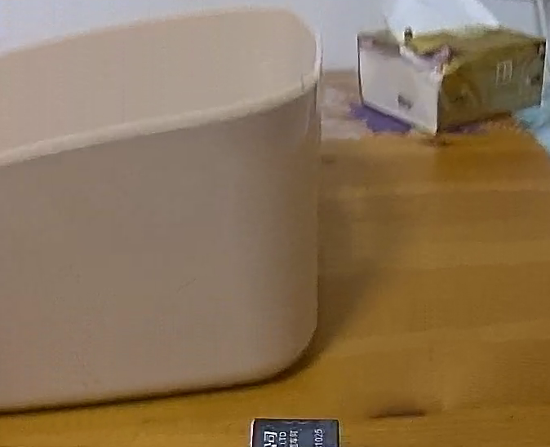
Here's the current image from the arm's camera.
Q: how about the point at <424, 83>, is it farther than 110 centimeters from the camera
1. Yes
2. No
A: 2.
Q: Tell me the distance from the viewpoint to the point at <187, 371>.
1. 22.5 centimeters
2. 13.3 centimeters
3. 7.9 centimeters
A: 1.
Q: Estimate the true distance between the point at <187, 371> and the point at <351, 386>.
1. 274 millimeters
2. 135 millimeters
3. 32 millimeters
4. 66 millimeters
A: 4.
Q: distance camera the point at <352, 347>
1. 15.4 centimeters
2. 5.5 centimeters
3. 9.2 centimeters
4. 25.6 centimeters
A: 4.
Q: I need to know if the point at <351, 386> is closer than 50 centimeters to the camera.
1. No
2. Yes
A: 2.
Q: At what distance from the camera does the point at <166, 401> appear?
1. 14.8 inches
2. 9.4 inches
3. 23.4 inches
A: 2.
